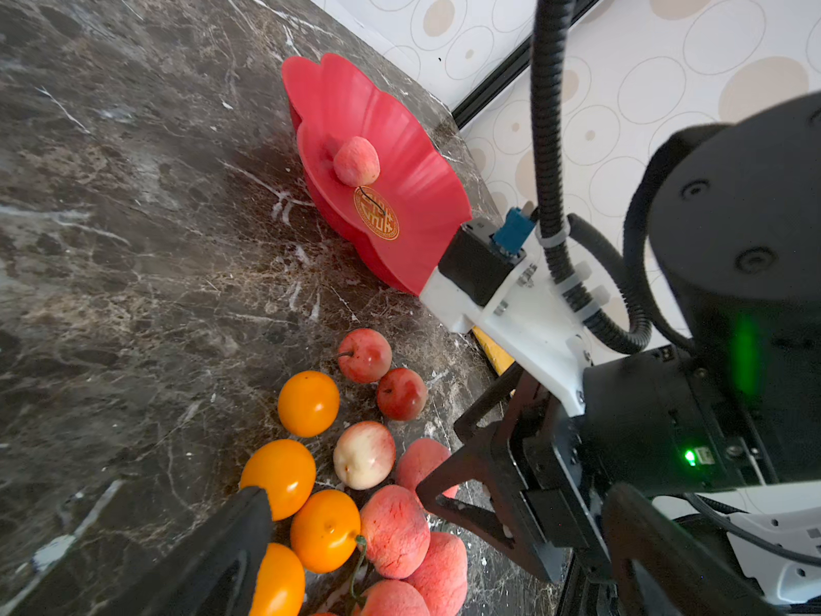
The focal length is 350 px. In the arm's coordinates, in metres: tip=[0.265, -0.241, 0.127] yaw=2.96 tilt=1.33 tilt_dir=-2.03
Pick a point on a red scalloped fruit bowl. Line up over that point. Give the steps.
Red scalloped fruit bowl: at (399, 216)
Spot straight below the gripper: (239, 556)
Gap right in the picture ≈ 0.062 m
Gap up in the picture ≈ 0.305 m
Picture right, in the arm's axes = (cos(yaw), sin(yaw)) = (cos(2.96), sin(2.96)) = (-0.984, 0.181)
Picture up, in the arm's axes = (-sin(yaw), cos(yaw)) = (-0.181, -0.984)
Move = gap right × picture right + gap up × picture up = 0.062 × (-0.984, 0.181) + 0.305 × (-0.181, -0.984) = (-0.116, -0.289) m
Target = tip + move = (0.265, -0.241) + (-0.116, -0.289) = (0.149, -0.530) m
Length of the move = √((-0.116)² + (-0.289)²) = 0.311 m
Lined up before the move (within 0.02 m)? 0.311 ≥ 0.02, so no
